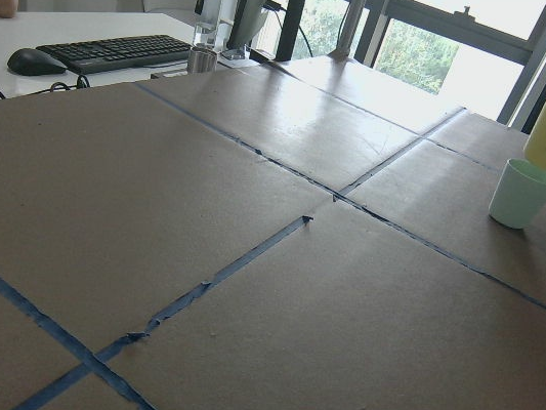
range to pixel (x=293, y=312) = 16.6 inches
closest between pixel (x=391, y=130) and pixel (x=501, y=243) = pixel (x=501, y=243)
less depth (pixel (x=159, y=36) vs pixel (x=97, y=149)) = pixel (x=97, y=149)
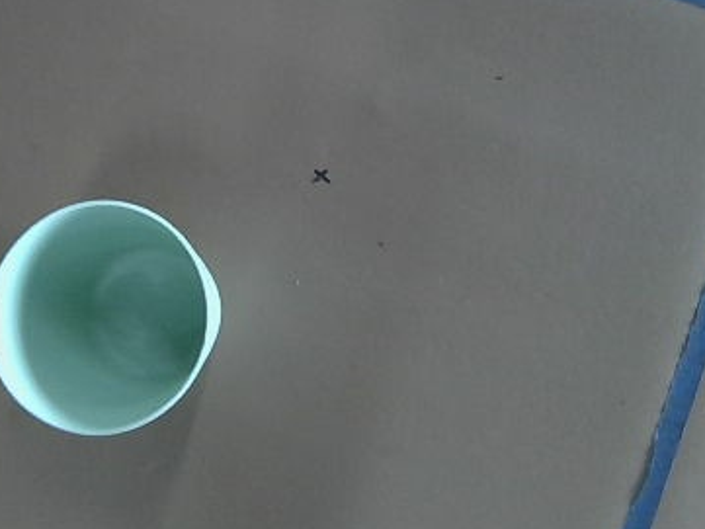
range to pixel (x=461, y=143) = 14.8 inches
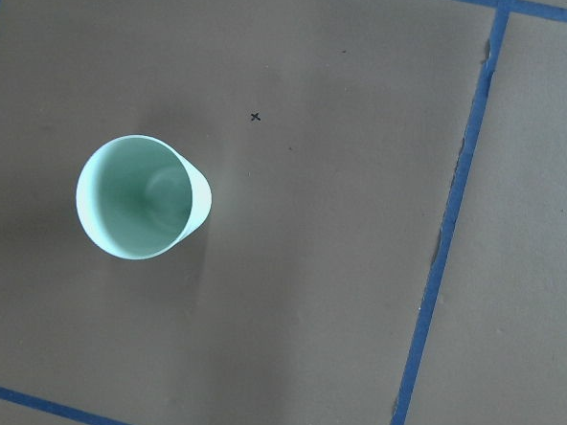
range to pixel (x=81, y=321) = 14.3 inches
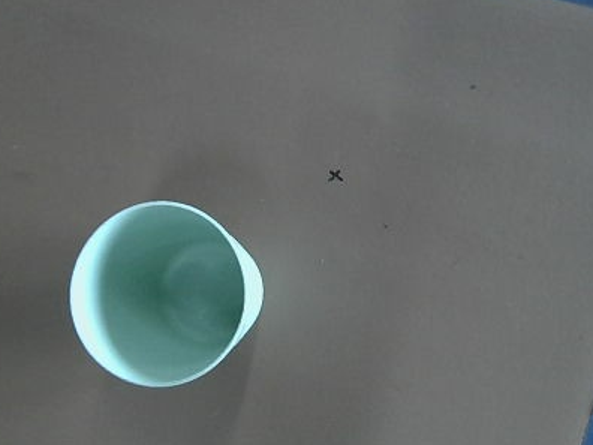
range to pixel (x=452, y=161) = 14.1 inches
